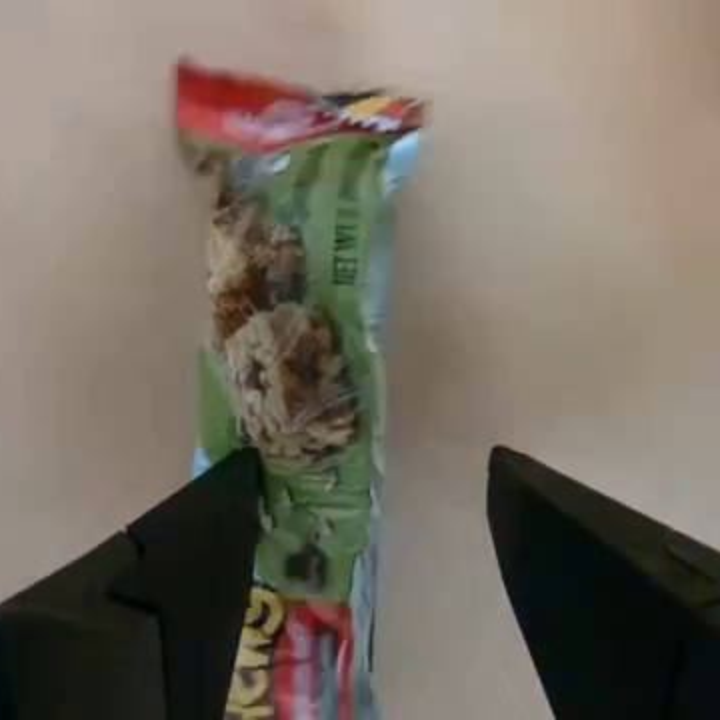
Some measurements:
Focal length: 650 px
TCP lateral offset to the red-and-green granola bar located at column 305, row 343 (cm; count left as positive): 1.1
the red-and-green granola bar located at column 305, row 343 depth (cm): 9.9
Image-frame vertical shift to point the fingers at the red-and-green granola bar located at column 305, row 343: up
